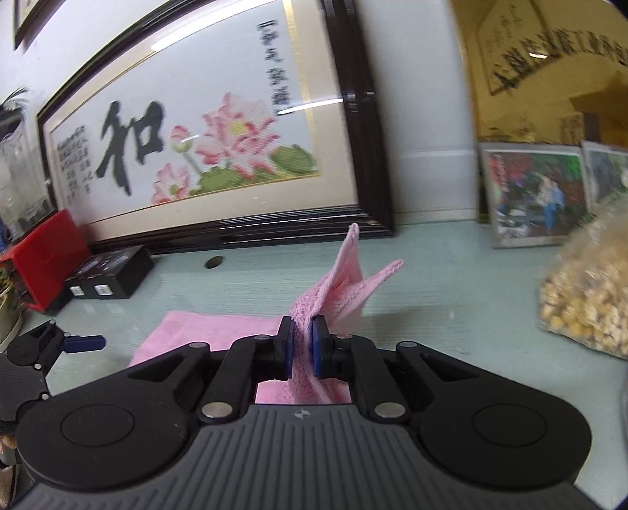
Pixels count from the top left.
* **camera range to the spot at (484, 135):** 31.6 centimetres
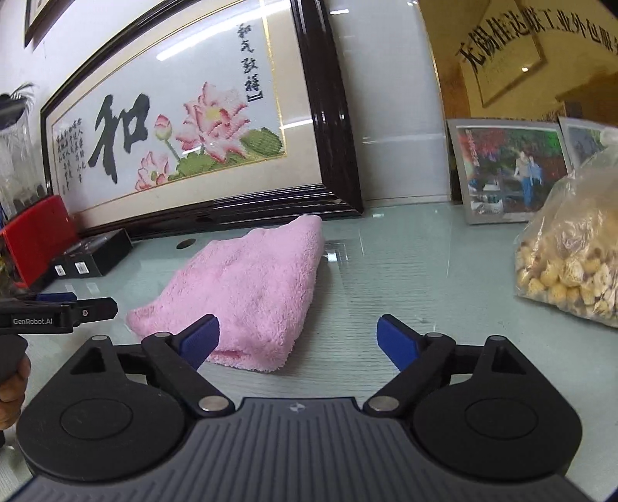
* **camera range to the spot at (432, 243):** 28.8 centimetres
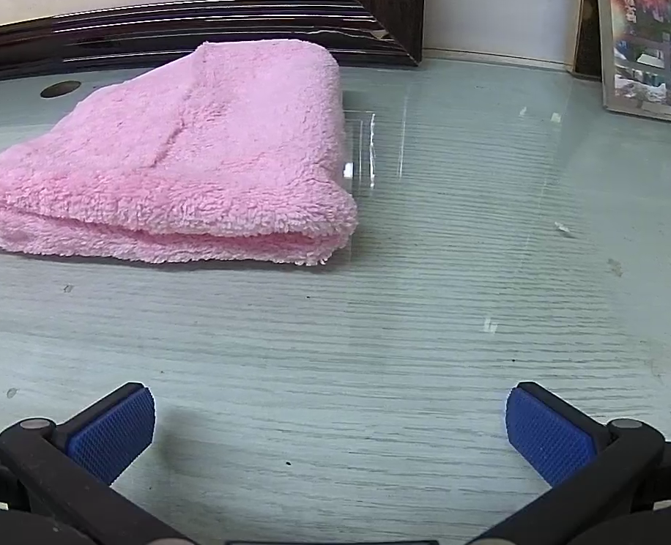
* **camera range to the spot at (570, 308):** 18.1 centimetres
